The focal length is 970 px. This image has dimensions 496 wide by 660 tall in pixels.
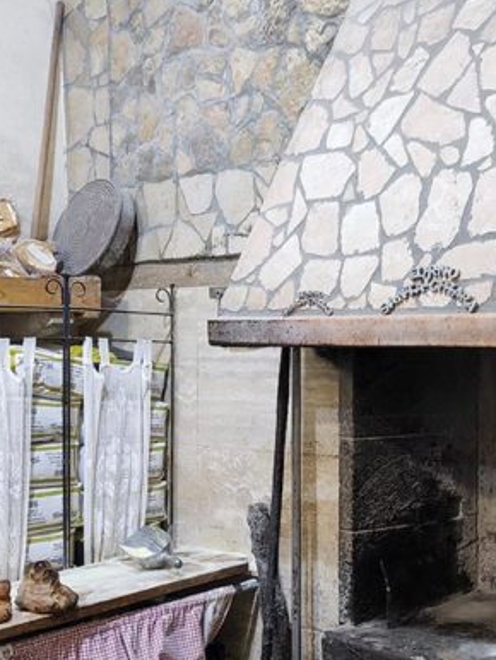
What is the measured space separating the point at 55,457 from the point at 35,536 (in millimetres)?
371

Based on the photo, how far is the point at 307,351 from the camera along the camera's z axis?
4391 millimetres

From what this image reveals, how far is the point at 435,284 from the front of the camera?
3.35 meters

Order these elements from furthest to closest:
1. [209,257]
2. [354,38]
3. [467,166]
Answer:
[209,257] > [354,38] > [467,166]

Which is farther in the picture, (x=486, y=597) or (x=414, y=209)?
(x=486, y=597)

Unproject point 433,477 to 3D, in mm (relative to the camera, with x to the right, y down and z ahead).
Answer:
(885, 706, 4564)

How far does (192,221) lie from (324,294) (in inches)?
61.0

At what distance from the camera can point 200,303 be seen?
500 centimetres

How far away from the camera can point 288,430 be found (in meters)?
4.55

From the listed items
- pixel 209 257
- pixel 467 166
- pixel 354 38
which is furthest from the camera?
pixel 209 257

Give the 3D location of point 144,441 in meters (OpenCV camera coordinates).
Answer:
(-0.51, 0.56, 4.89)

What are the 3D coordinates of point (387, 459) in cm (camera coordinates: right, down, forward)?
(63, 59, 436)

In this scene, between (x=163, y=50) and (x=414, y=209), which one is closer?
(x=414, y=209)

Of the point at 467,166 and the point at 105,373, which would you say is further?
the point at 105,373

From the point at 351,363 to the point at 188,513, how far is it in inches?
51.9

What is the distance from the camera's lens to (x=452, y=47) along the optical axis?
375 cm

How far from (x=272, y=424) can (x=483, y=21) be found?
2.01 metres

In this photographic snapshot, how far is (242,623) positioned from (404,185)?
7.62ft

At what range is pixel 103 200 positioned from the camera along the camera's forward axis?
209 inches

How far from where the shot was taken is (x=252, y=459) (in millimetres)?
4711

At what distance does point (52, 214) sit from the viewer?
18.7 ft

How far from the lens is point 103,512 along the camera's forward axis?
4.73 m

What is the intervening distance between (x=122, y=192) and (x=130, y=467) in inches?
58.5
